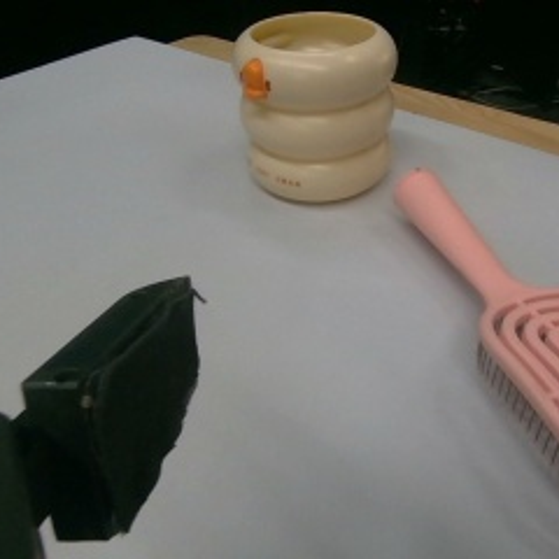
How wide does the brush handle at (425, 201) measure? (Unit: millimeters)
22 millimeters
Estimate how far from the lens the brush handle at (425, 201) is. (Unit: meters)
0.290 meters
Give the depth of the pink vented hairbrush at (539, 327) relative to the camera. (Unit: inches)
8.8 inches
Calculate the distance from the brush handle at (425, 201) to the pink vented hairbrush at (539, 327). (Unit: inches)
4.0 inches
